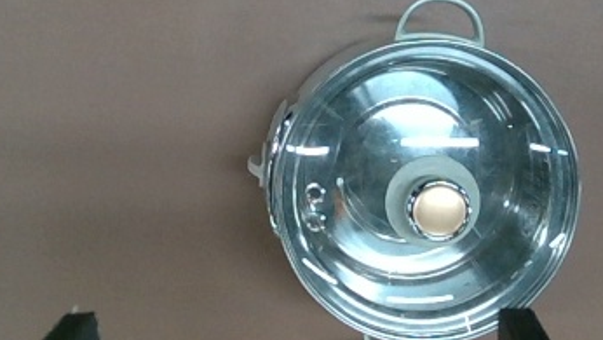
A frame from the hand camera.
The distance from the camera to the pot at x=415, y=173 comes out to 506mm.
Lining my fingers up with the pot at x=415, y=173 takes a sideways move of 67mm right.
